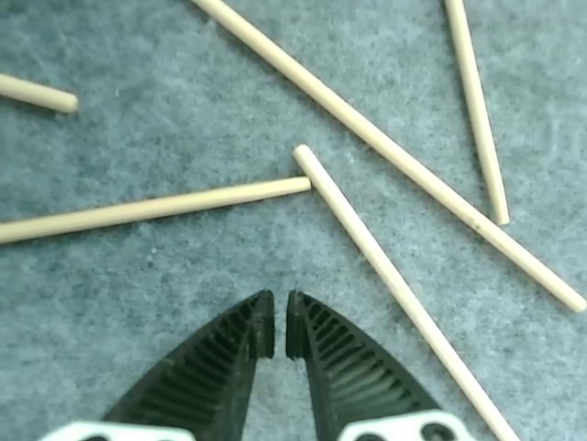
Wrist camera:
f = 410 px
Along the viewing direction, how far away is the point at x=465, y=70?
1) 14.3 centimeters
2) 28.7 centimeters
1)
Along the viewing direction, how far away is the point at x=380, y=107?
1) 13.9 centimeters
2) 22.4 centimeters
1)
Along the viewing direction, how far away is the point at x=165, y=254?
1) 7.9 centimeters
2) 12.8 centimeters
2)
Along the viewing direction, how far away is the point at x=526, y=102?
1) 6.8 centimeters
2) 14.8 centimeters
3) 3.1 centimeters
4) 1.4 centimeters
2)
